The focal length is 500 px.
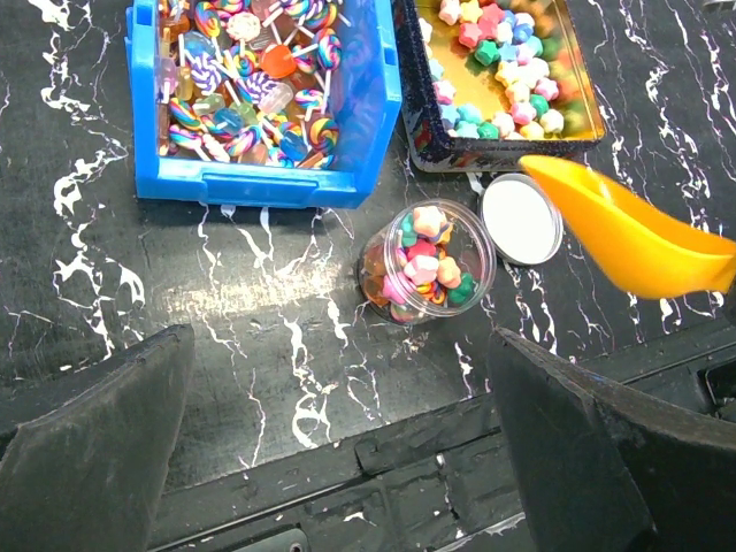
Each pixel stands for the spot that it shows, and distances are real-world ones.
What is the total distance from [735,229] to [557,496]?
0.607m

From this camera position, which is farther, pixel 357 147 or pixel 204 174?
pixel 357 147

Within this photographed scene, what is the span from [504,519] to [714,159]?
1.598 feet

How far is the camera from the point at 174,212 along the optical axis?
345mm

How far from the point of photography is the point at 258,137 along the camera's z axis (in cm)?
33.3

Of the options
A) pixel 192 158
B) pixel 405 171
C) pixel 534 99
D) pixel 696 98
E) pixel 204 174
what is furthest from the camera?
pixel 696 98

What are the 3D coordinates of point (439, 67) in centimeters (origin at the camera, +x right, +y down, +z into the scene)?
(6.4, -18.6, 44.5)

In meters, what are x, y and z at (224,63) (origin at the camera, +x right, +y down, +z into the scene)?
(-0.102, -0.150, 0.348)

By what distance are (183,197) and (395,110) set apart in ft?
0.481

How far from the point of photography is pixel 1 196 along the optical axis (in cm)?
30.6

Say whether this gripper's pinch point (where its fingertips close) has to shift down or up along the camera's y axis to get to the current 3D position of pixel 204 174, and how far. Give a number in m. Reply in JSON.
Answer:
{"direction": "up", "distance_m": 0.082}

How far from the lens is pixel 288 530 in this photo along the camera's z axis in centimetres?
32.5

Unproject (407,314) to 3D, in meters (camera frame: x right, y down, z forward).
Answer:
(0.029, 0.028, 0.365)

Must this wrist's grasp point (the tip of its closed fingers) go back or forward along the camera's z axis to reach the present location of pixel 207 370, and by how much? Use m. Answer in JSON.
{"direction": "forward", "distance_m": 0.178}

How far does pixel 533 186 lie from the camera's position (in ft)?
1.540

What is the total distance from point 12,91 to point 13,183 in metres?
0.067

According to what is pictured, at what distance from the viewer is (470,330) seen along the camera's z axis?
0.411 metres

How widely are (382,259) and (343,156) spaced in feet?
0.257

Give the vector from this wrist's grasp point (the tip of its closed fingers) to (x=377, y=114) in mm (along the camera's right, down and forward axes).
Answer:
(15, -120, 161)

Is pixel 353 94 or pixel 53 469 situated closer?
pixel 53 469

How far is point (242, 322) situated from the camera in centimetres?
34.3

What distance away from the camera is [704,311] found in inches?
20.50

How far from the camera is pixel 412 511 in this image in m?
0.358

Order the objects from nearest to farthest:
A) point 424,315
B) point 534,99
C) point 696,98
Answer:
point 424,315 < point 534,99 < point 696,98

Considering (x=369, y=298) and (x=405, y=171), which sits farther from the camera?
(x=405, y=171)

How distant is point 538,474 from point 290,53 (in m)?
0.330

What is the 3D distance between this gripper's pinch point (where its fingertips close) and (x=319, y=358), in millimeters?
214
